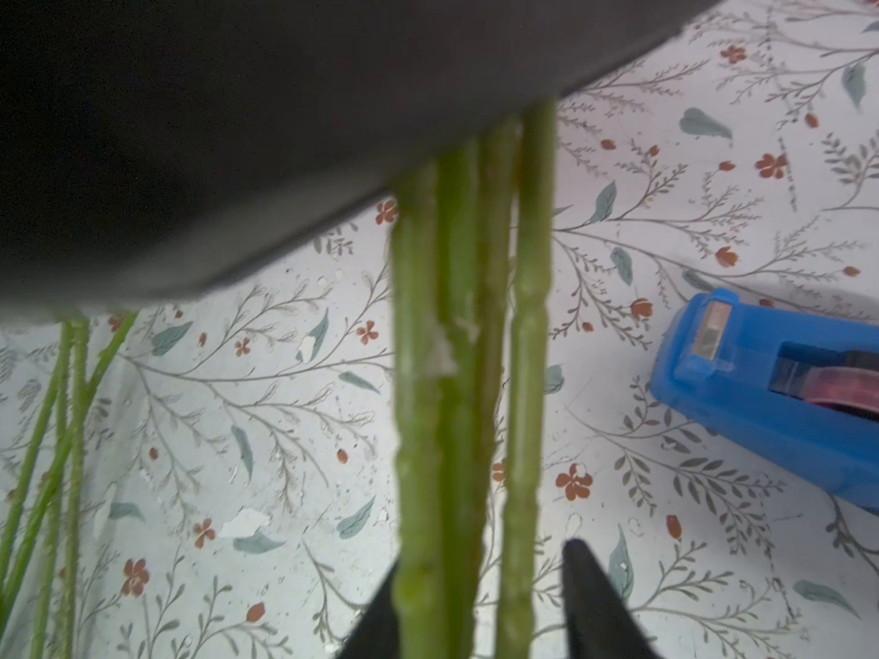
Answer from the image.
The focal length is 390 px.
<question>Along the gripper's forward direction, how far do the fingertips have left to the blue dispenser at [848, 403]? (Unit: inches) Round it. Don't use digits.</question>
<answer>two inches</answer>
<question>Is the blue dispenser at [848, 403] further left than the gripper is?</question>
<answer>nope</answer>
